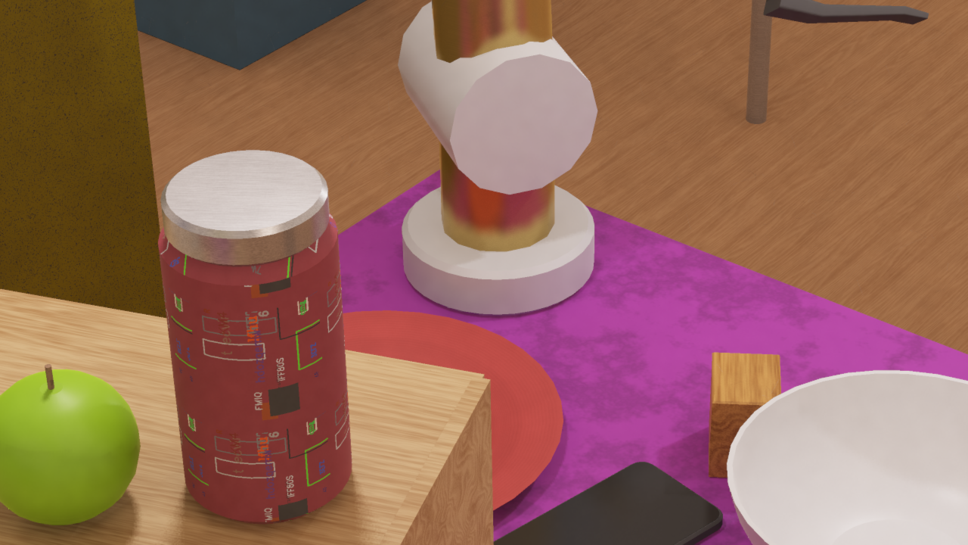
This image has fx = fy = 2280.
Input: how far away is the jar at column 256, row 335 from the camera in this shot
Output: 0.82m
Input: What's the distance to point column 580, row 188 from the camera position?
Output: 2.95m
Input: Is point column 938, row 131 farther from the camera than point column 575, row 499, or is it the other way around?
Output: point column 938, row 131
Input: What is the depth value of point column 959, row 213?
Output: 2.88m
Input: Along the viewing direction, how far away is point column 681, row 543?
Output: 1.28m
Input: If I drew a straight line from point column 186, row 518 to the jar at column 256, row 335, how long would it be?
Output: 0.10m
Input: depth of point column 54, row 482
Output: 0.85m
